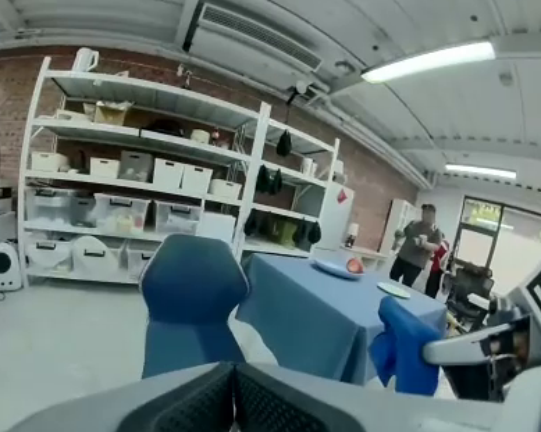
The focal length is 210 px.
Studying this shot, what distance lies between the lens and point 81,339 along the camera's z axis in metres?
0.851

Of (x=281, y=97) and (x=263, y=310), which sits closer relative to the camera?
(x=263, y=310)

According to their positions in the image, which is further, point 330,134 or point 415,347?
point 330,134

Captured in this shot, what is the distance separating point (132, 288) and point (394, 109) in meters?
4.701

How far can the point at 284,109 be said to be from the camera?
3.196 metres

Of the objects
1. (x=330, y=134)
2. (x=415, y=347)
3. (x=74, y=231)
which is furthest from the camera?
(x=330, y=134)

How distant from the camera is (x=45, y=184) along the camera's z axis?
118.8 cm

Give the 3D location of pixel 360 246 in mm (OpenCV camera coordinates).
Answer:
(2206, 679, 5026)

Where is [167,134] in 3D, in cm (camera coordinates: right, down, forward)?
(-86.3, -75.3, 170.2)

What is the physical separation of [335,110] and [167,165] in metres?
2.799

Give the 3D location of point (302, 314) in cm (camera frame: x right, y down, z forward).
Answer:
(11.0, 30.7, 62.2)

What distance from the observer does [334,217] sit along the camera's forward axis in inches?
121.57

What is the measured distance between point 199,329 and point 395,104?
425.2cm

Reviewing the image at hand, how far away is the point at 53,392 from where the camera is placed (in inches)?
17.50

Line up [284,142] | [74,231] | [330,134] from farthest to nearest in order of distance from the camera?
[330,134] → [284,142] → [74,231]

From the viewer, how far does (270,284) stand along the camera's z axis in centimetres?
82.8

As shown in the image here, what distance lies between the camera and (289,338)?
0.636 m

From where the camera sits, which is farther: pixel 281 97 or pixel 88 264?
pixel 281 97

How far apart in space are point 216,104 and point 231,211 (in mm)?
1195

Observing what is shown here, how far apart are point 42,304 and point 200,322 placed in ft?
4.746

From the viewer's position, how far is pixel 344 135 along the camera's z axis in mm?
4177

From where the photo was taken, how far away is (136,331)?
44.95 inches

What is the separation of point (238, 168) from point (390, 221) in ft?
15.809
